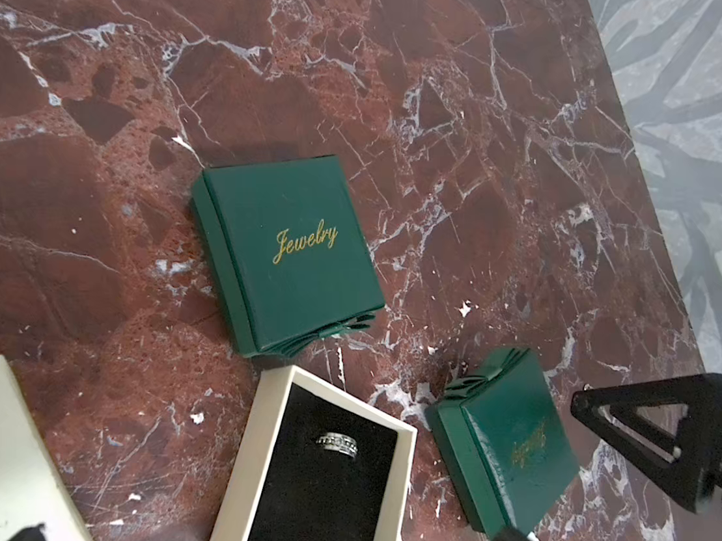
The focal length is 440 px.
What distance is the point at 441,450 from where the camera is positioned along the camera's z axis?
0.959ft

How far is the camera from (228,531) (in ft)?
0.599

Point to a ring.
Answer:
[337,445]

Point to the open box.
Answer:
(256,464)

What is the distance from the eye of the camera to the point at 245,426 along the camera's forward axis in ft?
0.701

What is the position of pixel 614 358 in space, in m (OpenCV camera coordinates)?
(0.237, 0.082, 0.475)

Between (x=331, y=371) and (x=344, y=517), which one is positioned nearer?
(x=344, y=517)

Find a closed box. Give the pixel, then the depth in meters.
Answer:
[290,254], 0.216 meters

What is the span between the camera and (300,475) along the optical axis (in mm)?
207

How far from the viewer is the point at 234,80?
0.871 ft

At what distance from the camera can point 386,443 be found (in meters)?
0.239

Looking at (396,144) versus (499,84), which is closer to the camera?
(396,144)

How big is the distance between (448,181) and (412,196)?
0.047 m

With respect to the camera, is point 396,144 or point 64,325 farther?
point 396,144

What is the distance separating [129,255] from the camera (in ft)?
0.645

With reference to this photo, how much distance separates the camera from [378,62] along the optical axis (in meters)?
0.359

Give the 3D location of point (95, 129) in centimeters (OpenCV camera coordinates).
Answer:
(-13.2, -6.6, 20.2)

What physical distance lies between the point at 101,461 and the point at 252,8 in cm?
27.0

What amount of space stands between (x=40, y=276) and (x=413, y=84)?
311 mm

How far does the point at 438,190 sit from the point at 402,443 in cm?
19.5
